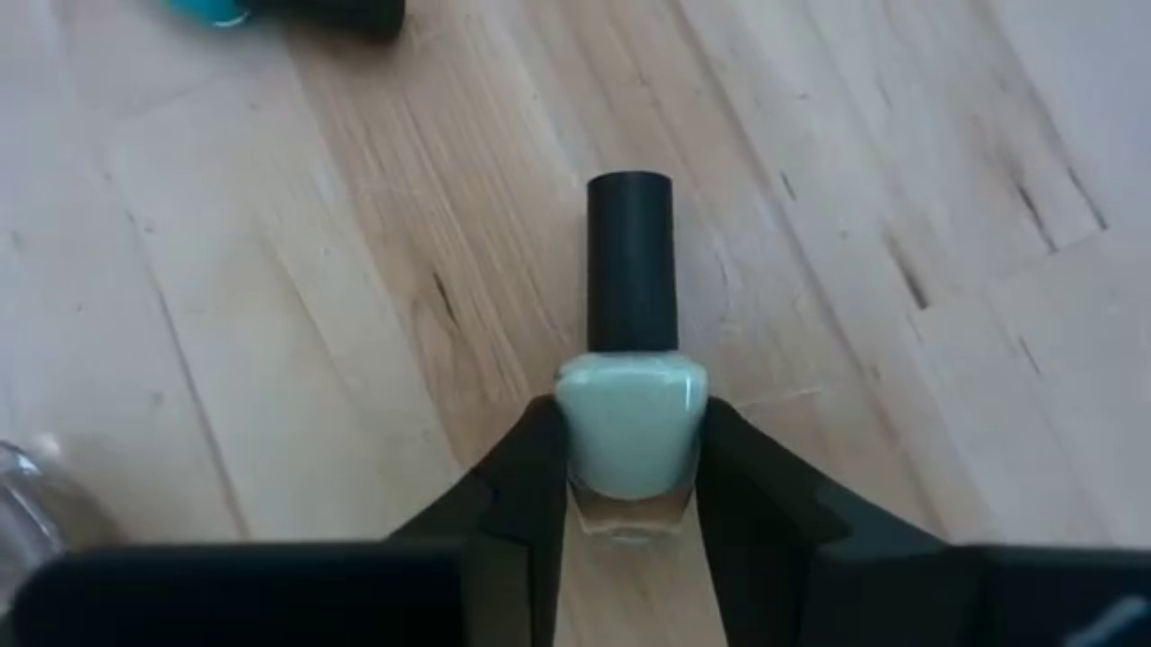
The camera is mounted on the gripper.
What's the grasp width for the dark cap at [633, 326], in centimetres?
1.4 cm.
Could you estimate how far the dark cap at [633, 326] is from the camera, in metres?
0.094 m.
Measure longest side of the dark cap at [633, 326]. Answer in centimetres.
2.9 cm.
